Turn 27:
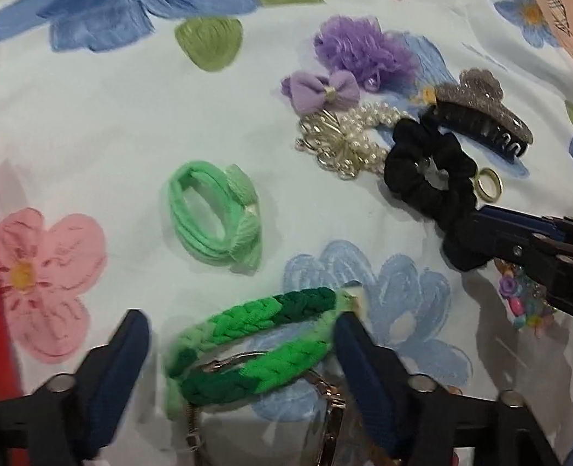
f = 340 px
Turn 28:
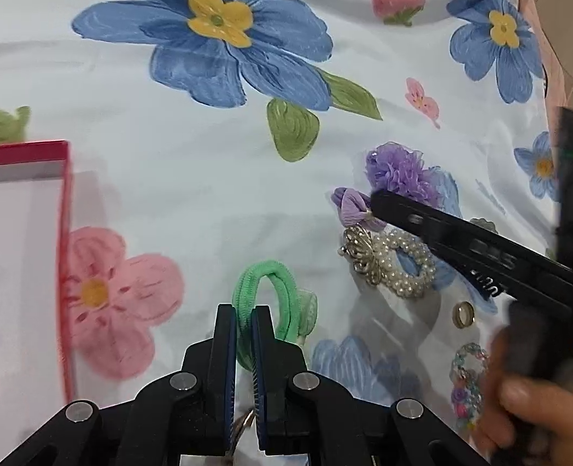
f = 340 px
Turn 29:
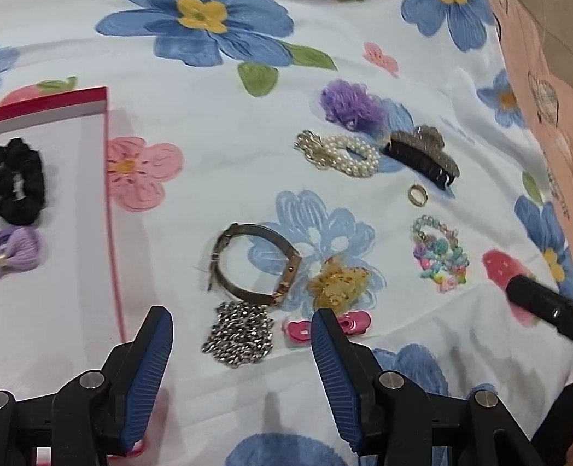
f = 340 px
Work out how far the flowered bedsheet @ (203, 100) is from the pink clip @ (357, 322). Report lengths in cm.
24.5
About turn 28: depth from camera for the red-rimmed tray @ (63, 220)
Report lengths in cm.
13.5
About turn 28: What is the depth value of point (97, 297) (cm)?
14.8
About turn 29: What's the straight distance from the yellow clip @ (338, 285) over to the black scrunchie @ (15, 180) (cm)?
24.7
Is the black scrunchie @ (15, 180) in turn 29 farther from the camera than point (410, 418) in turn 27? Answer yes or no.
Yes
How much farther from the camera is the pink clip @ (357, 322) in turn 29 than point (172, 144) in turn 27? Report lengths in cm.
5.4
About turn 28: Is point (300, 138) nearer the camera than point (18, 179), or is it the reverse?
point (18, 179)
